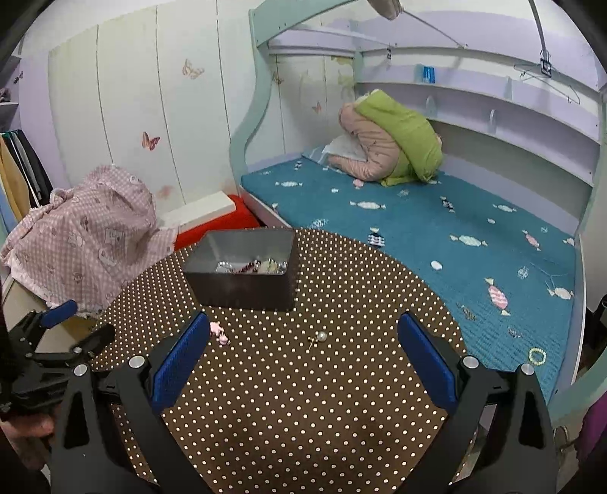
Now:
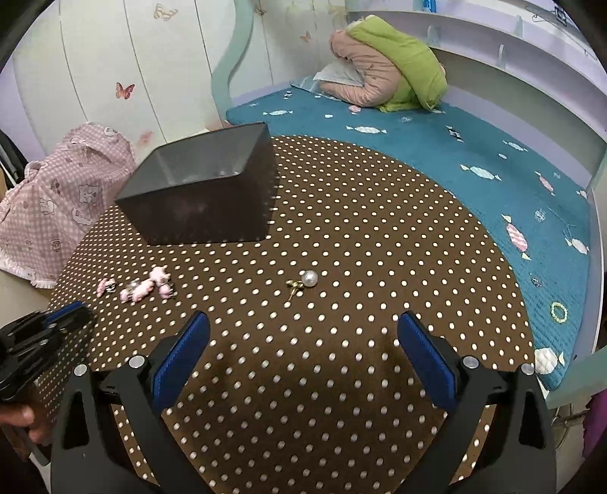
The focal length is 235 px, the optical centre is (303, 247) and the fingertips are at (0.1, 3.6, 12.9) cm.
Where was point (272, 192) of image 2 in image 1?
[296, 277]
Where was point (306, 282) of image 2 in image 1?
[319, 338]
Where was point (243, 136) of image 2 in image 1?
[279, 238]
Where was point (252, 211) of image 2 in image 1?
[286, 293]
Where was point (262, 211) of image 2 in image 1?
[290, 291]
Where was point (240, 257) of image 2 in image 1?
[275, 321]
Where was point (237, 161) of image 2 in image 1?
[274, 256]
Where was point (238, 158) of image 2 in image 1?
[275, 254]
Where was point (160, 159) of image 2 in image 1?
[212, 241]
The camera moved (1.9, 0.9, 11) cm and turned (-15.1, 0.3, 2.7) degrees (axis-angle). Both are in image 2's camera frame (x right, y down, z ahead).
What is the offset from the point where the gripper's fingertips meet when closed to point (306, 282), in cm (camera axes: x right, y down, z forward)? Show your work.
Same point in image 1: (319, 338)
Lens distortion: too large to triangulate
Depth ≈ 16.1 cm
Right of the camera = (x - centre x) · depth / focal length = (306 - 303) · 16.1 / 235 = 0.2 cm
Down from the camera = (y - centre y) · depth / focal length = (282 - 247) · 16.1 / 235 = 2.4 cm
Offset = (right, down, depth) - fingertips = (0.2, 2.4, 16.1) - (0.1, 3.6, 12.9) = (0.1, -1.2, 3.2) cm
Is that point where the fingertips would close? no
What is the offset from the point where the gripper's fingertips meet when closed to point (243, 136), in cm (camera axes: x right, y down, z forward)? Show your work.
Same point in image 1: (279, 238)
Lens distortion: too large to triangulate
Depth ≈ 18.7 cm
Right of the camera ≈ -5.3 cm
Down from the camera ≈ -9.8 cm
Offset = (right, down, depth) - fingertips = (-5.3, -9.8, 18.7) - (0.1, 3.6, 12.9) = (-5.4, -13.4, 5.8) cm
Is that point where the fingertips would close? no
